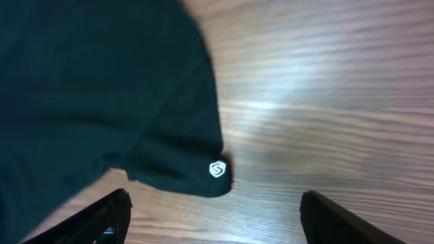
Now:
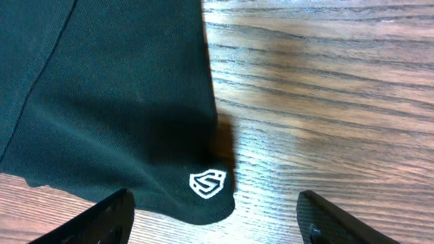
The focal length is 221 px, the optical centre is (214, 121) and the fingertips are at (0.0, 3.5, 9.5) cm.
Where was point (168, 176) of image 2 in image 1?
[197, 164]
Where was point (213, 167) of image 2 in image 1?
[219, 160]
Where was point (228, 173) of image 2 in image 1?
[226, 165]
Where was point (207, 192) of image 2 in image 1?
[217, 173]
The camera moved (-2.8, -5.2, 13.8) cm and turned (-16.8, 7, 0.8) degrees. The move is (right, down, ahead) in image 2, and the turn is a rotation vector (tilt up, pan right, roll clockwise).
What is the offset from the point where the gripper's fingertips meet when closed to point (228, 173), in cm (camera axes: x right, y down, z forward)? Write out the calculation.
In image 1: (226, 165)
Lens distortion: small
Without the rotation = (226, 165) rotated by (16.8, -7, -0.8) degrees = (199, 100)
Parallax in y = 100 - 173 = -73 px
Pixels from centre = 100 - 121 = -21 px
Depth = (focal length * move down - pixels from centre * move ahead) / parallax = (221 * (-5.2) - (-21) * 13.8) / (-73) = (-1149.2 - (-289.8)) / (-73) = -859.4 / (-73) = 11.8 cm
Right of the camera = (x - centre x) * depth / focal length = (228 - 214) * 11.8 / 221 = 0.7 cm
Down from the camera = (y - centre y) * depth / focal length = (173 - 121) * 11.8 / 221 = 2.8 cm
From the fingertips = (right, down, depth) - fingertips = (0.7, 2.8, 11.8) - (0.0, 3.5, 9.5) = (0.7, -0.7, 2.3) cm
Would the fingertips close on that exact spot? no
